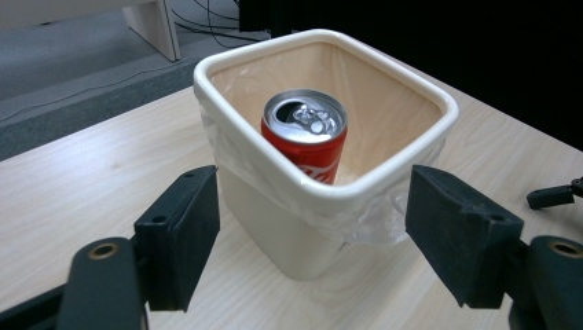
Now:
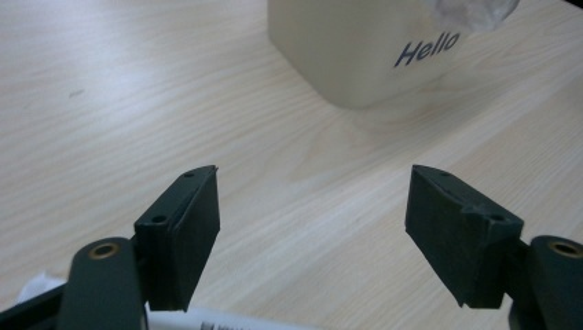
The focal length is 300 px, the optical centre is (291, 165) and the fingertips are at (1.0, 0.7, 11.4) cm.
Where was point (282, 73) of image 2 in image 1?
[241, 247]
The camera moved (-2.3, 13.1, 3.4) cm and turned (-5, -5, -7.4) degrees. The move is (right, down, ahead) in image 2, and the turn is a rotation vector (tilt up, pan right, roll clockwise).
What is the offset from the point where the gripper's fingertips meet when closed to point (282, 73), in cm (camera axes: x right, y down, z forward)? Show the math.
In image 1: (241, 247)
Lens distortion: small
Without the rotation = (241, 247) rotated by (5, 5, 7.4) degrees = (260, 214)
Parallax in y = 214 - 73 = 141 px
Pixels from centre = 214 - 165 = 49 px
Depth = (focal length × move down - pixels from centre × move ahead) / parallax = (300 × 13.1 - 49 × 3.4) / 141 = (3930 - 166.6) / 141 = 3763.4 / 141 = 26.7 cm
Right of the camera = (x - centre x) × depth / focal length = (282 - 291) × 26.7 / 300 = -0.8 cm
Down from the camera = (y - centre y) × depth / focal length = (73 - 165) × 26.7 / 300 = -8.2 cm
From the fingertips = (right, down, depth) - fingertips = (-0.8, -8.2, 26.7) - (1.0, 0.7, 11.4) = (-1.8, -8.9, 15.3) cm
Is that point where the fingertips would close? no
